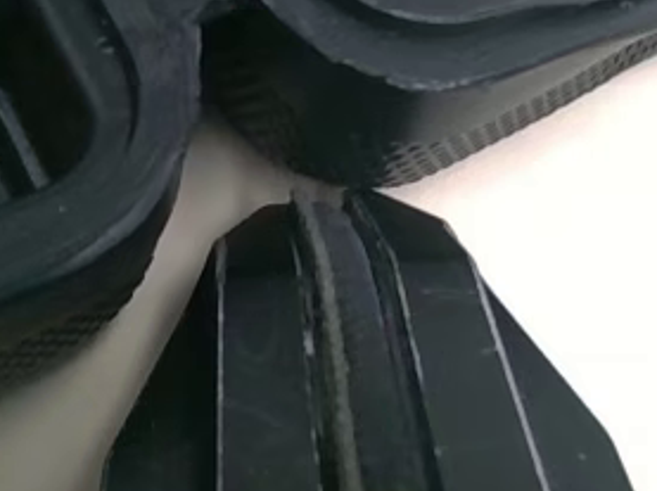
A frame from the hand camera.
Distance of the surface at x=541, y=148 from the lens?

The surface at x=541, y=148 sits about 11.4 centimetres away.

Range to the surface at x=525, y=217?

It's 11.0 centimetres away.

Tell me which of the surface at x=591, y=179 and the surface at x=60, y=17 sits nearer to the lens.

The surface at x=60, y=17 is closer to the camera.

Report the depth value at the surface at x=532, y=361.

That's 7.0 centimetres.

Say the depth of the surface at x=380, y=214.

8.5 centimetres or so.

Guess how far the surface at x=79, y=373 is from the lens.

Roughly 9.4 centimetres.

